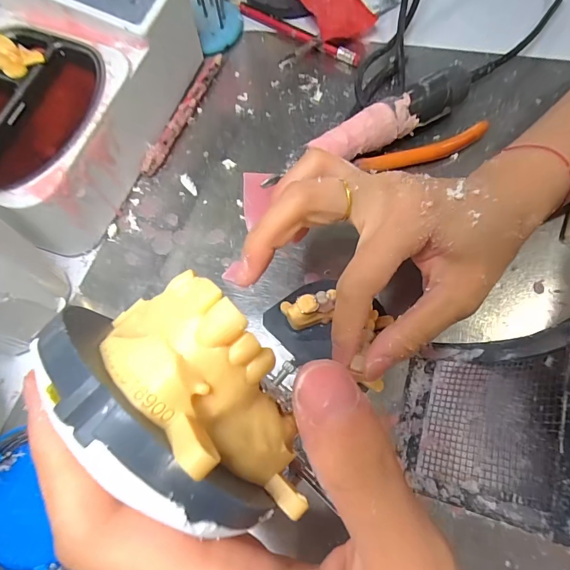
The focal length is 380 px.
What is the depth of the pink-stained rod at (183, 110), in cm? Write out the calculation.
Edges: (217, 55), (144, 177)
True span ~ 10.1 cm
Span in the image = sqrt((217 - 144)**2 + (177 - 55)**2) = 142 px
Distance = focal length * true span / span in the image = 380 * 10.1 / 142 = 27.0 cm
